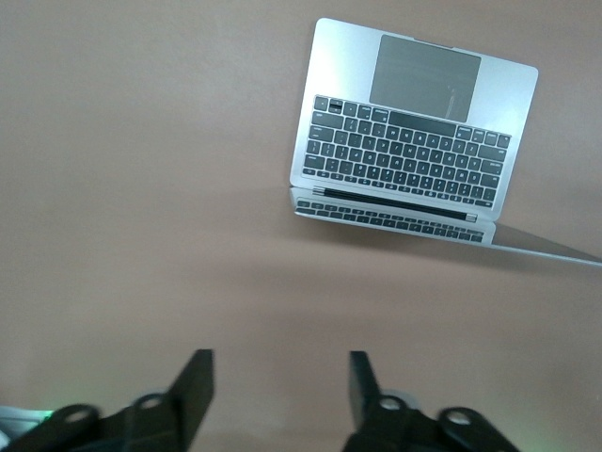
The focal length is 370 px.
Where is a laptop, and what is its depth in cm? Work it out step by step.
Location: (412, 122)
Endpoints: (301, 113), (514, 162)
Span in pixels = √((514 − 301)² + (162 − 113)²) = 219 px
Physical span ≈ 30.0 cm
Depth = focal length × physical span / span in pixels = 370 × 30.0 / 219 = 50.7 cm
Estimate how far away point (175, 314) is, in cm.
50.9
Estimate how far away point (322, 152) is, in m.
0.477
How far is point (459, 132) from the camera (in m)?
0.485
